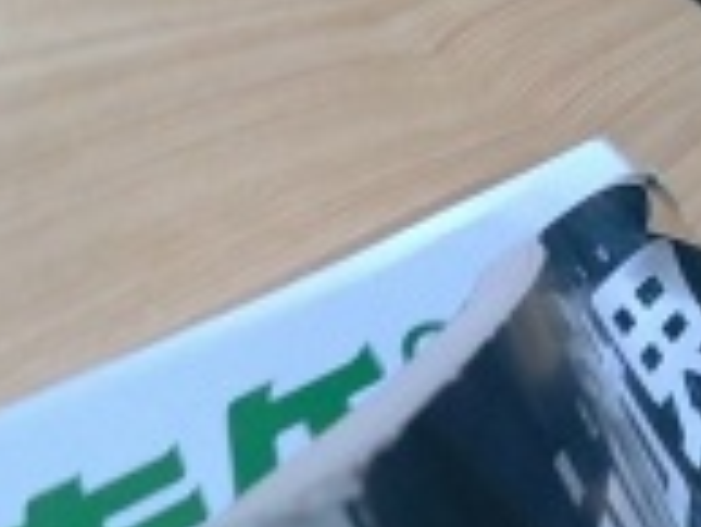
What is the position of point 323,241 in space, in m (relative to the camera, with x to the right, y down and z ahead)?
(-0.005, -0.004, 0.249)

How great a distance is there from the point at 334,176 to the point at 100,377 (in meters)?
0.09

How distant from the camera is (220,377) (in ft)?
0.64

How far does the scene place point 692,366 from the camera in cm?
19.3

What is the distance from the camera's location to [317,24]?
0.30 meters

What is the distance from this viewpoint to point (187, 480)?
0.18 m

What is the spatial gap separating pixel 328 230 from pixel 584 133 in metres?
0.09

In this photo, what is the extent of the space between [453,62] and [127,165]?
0.10m

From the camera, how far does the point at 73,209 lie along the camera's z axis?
235mm

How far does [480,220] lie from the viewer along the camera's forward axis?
239mm

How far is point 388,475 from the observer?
0.06m

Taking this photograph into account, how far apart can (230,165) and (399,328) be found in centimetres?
6.1

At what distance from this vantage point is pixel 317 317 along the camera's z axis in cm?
21.0

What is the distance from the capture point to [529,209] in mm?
245

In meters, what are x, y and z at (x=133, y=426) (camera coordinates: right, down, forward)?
(-0.032, 0.025, 0.184)

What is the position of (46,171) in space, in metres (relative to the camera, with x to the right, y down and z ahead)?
(-0.057, -0.017, 0.239)
